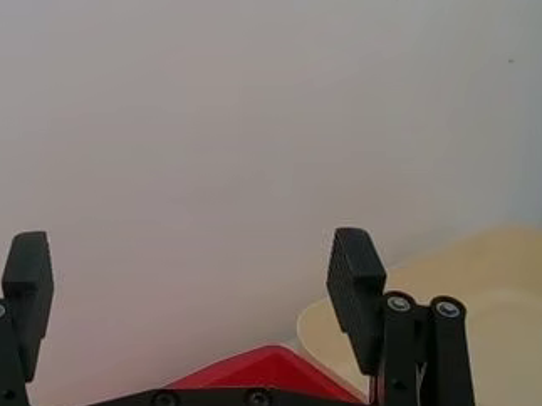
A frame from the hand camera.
From this vantage point, how far off is the surface at x=91, y=306?
(a) 0.46 m (b) 0.23 m (c) 0.16 m (d) 0.32 m
a
camera to the surface at x=140, y=250 distance pls
(a) 0.76 m (b) 0.48 m (c) 0.30 m
b
What is the range offset of the surface at x=282, y=301 behind the surface at x=22, y=49?
(a) 0.43 m (b) 0.25 m (c) 0.08 m (d) 0.14 m
b
Say the depth of the surface at x=301, y=317.
(a) 0.29 m (b) 0.09 m (c) 0.51 m (d) 0.16 m
c
Not the pixel distance, the real one: how far is the surface at x=497, y=379 from the surface at x=301, y=317?
(a) 0.47 m (b) 0.13 m (c) 0.31 m (d) 0.20 m
d
What depth does the camera see the surface at x=497, y=379 at?
(a) 1.25 m (b) 0.28 m (c) 0.59 m (d) 0.14 m
c
I need to know: is the surface at x=487, y=344 over 1.4 m from the camera?
(a) No (b) Yes
a
